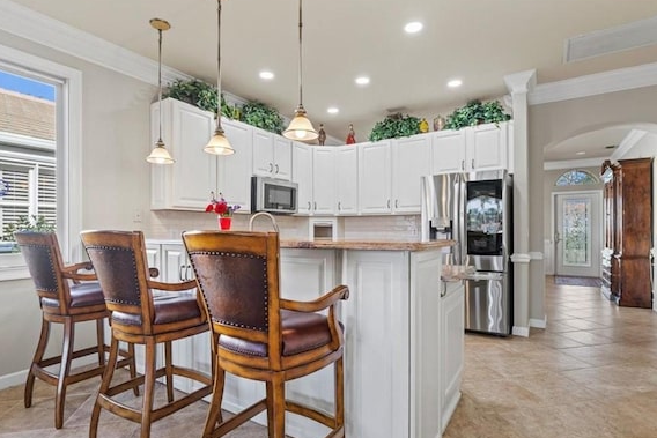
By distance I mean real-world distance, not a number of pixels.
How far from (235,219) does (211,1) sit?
2.40 metres

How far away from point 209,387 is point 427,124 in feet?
13.2

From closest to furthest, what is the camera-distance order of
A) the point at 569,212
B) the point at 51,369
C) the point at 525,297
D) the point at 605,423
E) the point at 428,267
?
the point at 428,267 < the point at 605,423 < the point at 51,369 < the point at 525,297 < the point at 569,212

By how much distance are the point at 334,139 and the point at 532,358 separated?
4353 mm

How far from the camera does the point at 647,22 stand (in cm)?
303

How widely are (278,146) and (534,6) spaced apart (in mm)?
2961

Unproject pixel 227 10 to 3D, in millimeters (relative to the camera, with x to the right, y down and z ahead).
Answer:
(-750, -1540, 2785)

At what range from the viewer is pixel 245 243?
4.18ft

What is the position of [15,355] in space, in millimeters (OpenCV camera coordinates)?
(-2333, 1019, 2718)

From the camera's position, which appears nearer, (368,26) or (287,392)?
(287,392)

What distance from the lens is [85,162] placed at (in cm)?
311

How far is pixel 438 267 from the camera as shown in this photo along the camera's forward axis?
1.98m

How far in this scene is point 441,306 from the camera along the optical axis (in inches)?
79.1

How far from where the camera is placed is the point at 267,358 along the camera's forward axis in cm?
135

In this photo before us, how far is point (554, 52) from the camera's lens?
3.49 m

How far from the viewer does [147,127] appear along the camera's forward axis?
3.58 meters

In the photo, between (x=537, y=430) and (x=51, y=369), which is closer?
(x=537, y=430)

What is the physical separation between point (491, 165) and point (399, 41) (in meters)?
1.82

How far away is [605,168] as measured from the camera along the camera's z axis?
679cm

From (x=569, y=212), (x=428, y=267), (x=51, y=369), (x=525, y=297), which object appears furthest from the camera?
(x=569, y=212)

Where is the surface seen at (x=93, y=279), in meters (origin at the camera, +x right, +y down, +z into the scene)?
(-1.43, 0.37, 2.24)

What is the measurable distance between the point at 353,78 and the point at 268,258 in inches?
128
